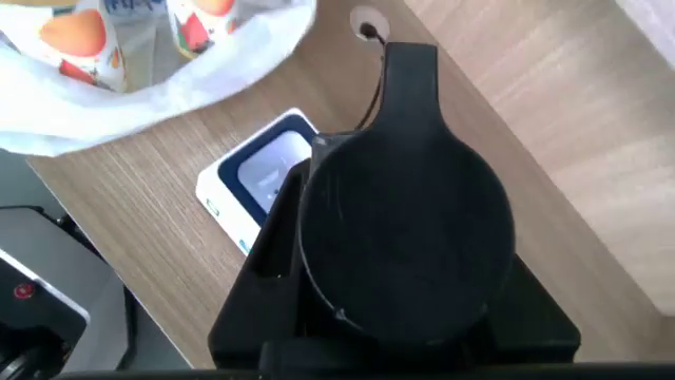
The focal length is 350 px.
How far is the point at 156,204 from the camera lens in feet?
1.012

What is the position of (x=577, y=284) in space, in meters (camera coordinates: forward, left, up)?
(0.437, -0.309, -0.126)

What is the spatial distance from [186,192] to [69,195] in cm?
9.2

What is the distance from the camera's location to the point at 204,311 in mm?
301

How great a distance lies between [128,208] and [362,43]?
1.064ft

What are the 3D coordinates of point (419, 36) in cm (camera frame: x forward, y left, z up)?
(44.9, -10.8, 19.6)

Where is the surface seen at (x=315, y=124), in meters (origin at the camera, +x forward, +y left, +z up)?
(0.387, 0.023, 0.070)

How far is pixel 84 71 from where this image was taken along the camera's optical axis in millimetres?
255

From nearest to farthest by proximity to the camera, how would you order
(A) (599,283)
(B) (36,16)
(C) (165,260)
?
1. (B) (36,16)
2. (C) (165,260)
3. (A) (599,283)

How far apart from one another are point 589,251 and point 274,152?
0.425m

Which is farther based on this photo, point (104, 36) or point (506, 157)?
point (506, 157)

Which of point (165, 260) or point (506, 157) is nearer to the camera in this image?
point (165, 260)

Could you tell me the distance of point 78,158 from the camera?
297 millimetres

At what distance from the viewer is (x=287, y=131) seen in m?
0.300

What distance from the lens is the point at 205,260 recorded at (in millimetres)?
311

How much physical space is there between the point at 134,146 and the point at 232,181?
4.40 inches

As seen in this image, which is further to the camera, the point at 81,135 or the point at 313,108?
the point at 313,108

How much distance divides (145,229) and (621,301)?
56.6 cm

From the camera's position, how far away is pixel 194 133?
33.9cm

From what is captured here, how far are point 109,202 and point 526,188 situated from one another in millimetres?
470

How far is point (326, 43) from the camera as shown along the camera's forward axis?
42.2cm

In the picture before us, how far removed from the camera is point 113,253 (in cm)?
28.8

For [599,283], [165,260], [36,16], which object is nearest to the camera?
[36,16]
